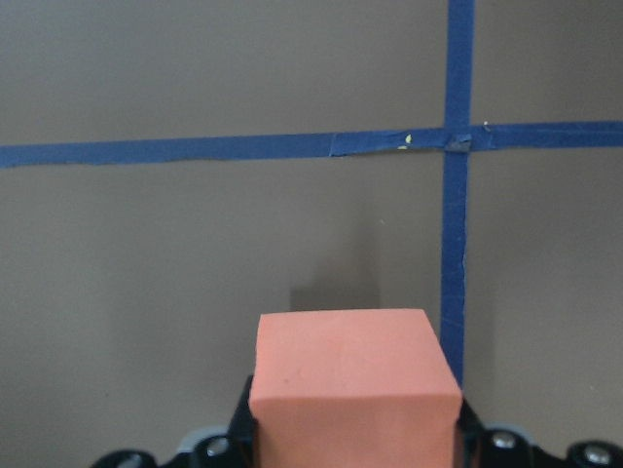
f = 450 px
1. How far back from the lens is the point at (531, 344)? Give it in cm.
about 18.8 cm
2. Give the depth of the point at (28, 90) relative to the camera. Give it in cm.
about 19.9 cm
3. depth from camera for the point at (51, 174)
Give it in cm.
about 20.2 cm
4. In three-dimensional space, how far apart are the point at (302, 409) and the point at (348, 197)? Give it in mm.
about 92 mm
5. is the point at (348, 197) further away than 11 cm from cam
yes
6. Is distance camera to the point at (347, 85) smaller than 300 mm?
yes
